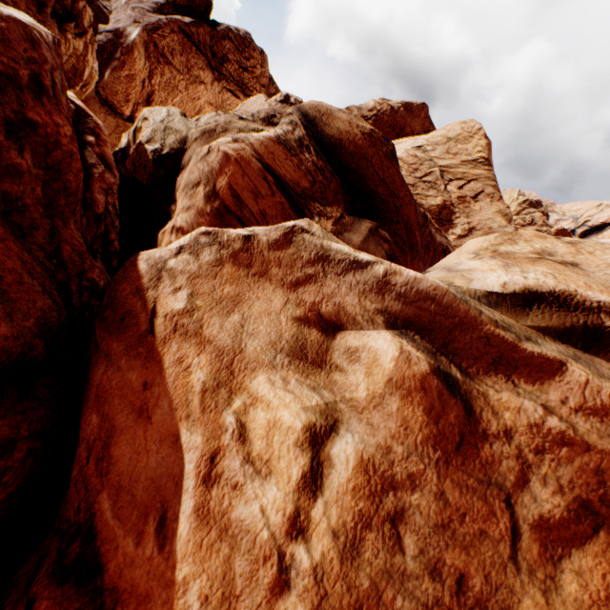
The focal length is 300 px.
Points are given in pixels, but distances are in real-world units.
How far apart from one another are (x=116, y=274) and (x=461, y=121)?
50018 millimetres

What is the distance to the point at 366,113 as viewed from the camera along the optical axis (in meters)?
56.3

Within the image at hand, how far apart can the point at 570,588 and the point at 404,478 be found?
201cm

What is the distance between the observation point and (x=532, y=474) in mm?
3633

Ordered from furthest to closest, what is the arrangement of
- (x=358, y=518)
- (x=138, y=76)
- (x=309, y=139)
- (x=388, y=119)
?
(x=388, y=119), (x=138, y=76), (x=309, y=139), (x=358, y=518)

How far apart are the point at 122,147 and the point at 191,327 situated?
14993mm

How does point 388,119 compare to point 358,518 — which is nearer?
point 358,518

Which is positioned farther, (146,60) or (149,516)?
(146,60)

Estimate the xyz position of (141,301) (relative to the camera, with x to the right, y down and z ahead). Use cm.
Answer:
(-282, -6, 525)

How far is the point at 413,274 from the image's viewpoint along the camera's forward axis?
4.41 meters

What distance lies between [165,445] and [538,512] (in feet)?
16.1

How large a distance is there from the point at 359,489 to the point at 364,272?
9.78 feet

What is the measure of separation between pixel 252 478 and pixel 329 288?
117 inches

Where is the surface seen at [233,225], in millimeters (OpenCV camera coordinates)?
(-1937, -2143, 8211)

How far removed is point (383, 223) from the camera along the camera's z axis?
11.0 meters

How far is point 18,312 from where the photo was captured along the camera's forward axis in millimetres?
4312

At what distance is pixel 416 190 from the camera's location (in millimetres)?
35250

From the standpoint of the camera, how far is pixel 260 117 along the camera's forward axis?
532 inches

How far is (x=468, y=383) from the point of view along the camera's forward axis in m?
3.98

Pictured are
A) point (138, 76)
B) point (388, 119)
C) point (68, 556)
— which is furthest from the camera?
point (388, 119)

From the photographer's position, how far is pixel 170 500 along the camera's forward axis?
4242 millimetres

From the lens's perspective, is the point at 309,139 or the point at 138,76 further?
the point at 138,76

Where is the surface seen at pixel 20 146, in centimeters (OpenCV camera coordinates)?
(-456, -254, 489)
